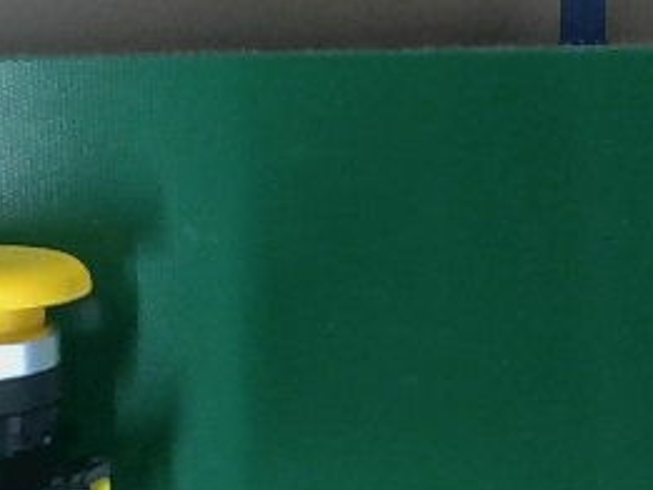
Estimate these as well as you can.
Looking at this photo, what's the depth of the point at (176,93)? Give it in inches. 8.1 inches
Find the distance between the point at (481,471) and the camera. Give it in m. 0.211 meters
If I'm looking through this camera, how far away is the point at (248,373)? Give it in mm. 209 millimeters
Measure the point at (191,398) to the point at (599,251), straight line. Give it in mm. 76 millimeters
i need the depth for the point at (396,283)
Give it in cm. 20.9 centimeters
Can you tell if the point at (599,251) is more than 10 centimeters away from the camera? yes
